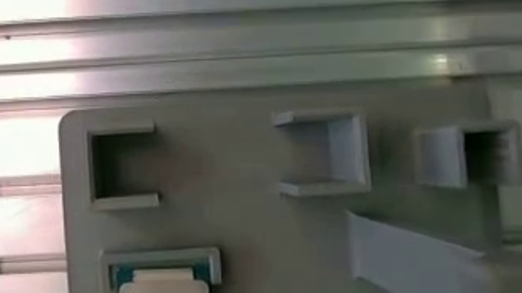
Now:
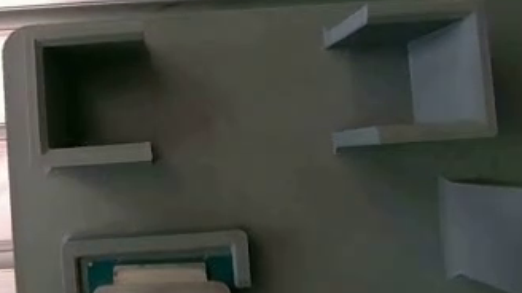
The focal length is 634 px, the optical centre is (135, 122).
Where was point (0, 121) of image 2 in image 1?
[56, 172]
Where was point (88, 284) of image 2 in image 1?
[116, 282]
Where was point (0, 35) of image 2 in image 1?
[55, 115]
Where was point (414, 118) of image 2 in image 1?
[331, 173]
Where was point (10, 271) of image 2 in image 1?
[64, 273]
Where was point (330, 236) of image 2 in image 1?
[275, 250]
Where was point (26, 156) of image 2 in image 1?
[78, 203]
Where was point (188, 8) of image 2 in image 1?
[182, 97]
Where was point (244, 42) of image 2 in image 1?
[219, 121]
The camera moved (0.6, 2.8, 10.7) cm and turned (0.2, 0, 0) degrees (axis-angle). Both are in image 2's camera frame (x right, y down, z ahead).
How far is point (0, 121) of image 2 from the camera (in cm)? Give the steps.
In image 1: (56, 172)
Lens distortion: small
With the camera's turn undone = (56, 172) rotated by (-0.2, 0, 0) degrees = (56, 174)
Parallax in x = 56 - 0 = 56 px
Pixels from centre = 56 - 135 = -79 px
Depth = (focal length · move right - pixels from centre · move ahead) / parallax = (634 · 0.6 - (-79) · 10.7) / 56 = (380.4 - (-845.3)) / 56 = 1225.7 / 56 = 21.9 cm
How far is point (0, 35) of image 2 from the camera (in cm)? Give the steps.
In image 1: (55, 115)
Lens distortion: small
With the camera's turn undone = (55, 115) rotated by (-0.2, 0, 0) degrees = (55, 117)
Parallax in y = 117 - 35 = 82 px
Pixels from centre = 117 - 122 = -5 px
Depth = (focal length · move down - pixels from centre · move ahead) / parallax = (634 · 2.8 - (-5) · 10.7) / 82 = (1775.2 - (-53.5)) / 82 = 1828.7 / 82 = 22.3 cm
